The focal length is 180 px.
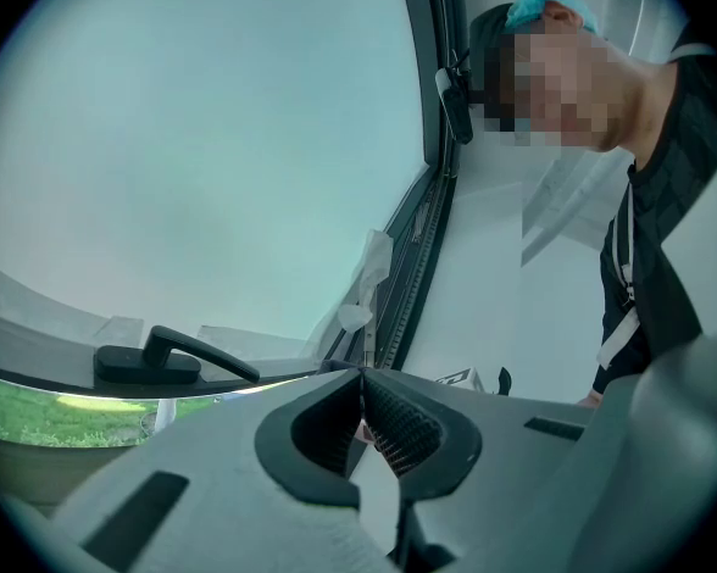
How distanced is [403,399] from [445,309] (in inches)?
18.33

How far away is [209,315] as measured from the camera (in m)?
0.20

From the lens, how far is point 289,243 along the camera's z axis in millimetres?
273

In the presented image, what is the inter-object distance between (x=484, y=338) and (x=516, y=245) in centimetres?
31.2

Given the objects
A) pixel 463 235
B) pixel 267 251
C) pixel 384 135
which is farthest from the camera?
pixel 463 235

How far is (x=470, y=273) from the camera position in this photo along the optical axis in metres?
0.49

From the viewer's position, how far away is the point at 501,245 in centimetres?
47.9

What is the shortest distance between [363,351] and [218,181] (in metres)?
0.46

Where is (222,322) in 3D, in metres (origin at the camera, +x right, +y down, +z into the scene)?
(-0.189, 0.052, 0.222)

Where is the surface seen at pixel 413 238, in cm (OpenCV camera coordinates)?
(16.7, -14.5, 53.0)

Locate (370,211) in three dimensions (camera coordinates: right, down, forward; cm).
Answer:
(2.8, -18.4, 42.9)

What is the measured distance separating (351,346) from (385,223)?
0.38 meters

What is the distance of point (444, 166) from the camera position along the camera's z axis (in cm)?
51.6

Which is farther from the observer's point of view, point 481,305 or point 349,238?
point 481,305

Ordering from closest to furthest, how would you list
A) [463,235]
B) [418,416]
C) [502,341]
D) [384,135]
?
[418,416] → [384,135] → [502,341] → [463,235]

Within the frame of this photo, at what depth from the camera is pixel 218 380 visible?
202 mm

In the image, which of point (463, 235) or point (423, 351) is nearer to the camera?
point (423, 351)

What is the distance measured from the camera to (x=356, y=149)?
0.953 ft

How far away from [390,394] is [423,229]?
0.53 m

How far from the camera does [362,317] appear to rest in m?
0.45

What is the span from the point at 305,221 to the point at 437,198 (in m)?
0.46

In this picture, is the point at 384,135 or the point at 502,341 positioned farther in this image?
the point at 502,341

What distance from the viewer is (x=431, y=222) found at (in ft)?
1.68
